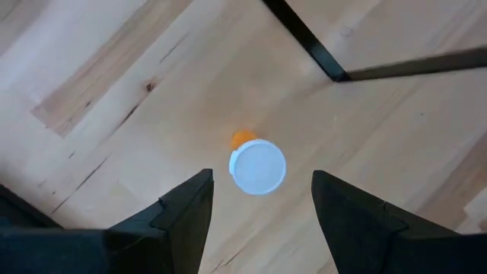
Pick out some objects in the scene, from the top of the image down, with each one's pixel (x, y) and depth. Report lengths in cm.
black metal bracket: [370, 75]; 13.9 cm
orange bottle white cap: [258, 167]; 11.6 cm

